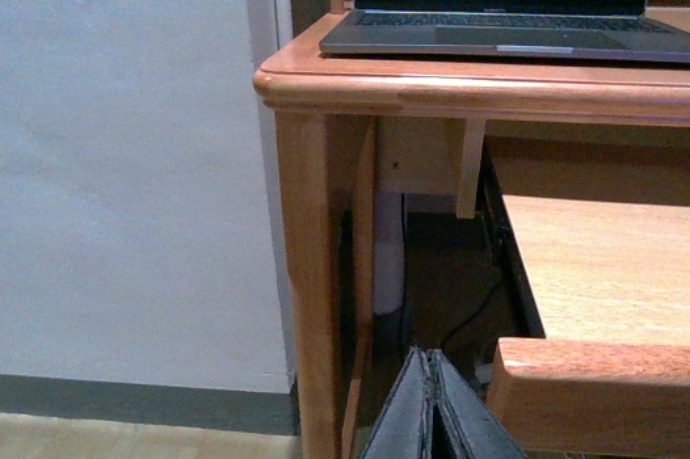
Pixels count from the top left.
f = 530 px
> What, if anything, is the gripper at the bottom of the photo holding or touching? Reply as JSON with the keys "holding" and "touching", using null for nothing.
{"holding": null, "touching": null}
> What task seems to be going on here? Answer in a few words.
Possibly opening or closing a desk drawer
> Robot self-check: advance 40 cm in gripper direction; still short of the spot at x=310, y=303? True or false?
False
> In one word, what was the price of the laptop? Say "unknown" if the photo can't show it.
Unknown
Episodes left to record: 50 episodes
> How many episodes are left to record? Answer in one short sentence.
There are 50 episodes left to record.
